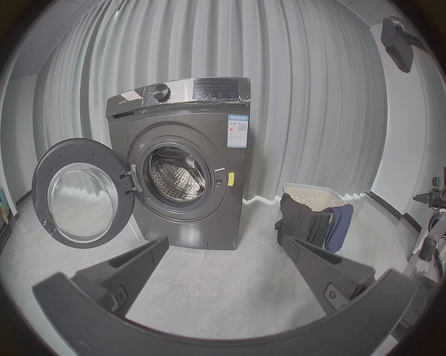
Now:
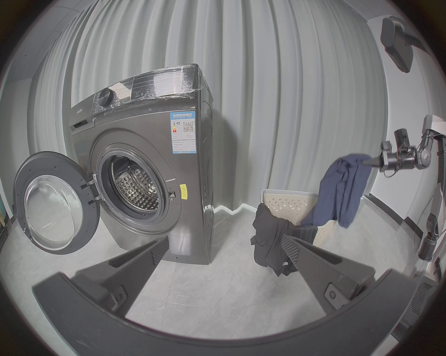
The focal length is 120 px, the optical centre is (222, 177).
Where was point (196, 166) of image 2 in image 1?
[244, 158]
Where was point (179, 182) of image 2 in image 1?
[228, 171]
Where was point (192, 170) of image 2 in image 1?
[241, 161]
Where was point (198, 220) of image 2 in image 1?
[238, 204]
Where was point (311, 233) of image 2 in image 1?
[324, 215]
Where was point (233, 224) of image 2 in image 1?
[251, 216]
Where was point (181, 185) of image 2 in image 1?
[229, 174]
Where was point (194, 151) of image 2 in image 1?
[245, 146]
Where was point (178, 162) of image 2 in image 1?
[230, 154]
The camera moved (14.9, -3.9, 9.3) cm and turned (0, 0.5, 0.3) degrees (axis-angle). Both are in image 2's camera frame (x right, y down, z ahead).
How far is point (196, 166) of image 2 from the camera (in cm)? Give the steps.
Same point in image 1: (244, 158)
Lens distortion: small
Without the rotation = (244, 158) rotated by (0, -0.5, -0.3) degrees = (243, 158)
Parallax in x = 243 − 196 = 47 px
Pixels from centre = 243 − 222 = 21 px
Depth = (focal length × move right − pixels from centre × move ahead) ÷ parallax = (120 × 14.9 − 21 × 9.3) ÷ 47 = (1788 − 195.3) ÷ 47 = 1592.7 ÷ 47 = 33.9 cm
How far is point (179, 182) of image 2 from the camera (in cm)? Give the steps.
Same point in image 1: (228, 171)
Lens distortion: small
Without the rotation = (228, 171) rotated by (0, -0.5, -0.3) degrees = (227, 171)
Parallax in x = 227 − 179 = 48 px
Pixels from centre = 227 − 222 = 5 px
Depth = (focal length × move right − pixels from centre × move ahead) ÷ parallax = (120 × 14.9 − 5 × 9.3) ÷ 48 = (1788 − 46.5) ÷ 48 = 1741.5 ÷ 48 = 36.3 cm
